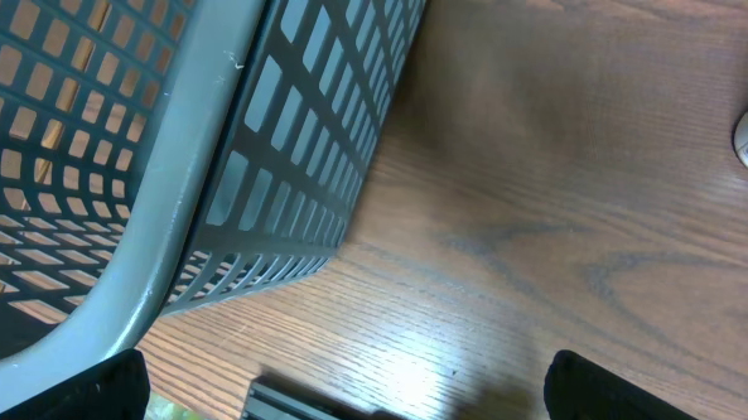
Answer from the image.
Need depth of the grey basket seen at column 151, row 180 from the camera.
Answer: 105 millimetres.
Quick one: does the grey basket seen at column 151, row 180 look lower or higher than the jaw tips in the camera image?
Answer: Higher.
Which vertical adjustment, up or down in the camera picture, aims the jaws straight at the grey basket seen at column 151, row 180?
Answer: Up.
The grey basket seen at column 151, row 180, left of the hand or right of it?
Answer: Left.
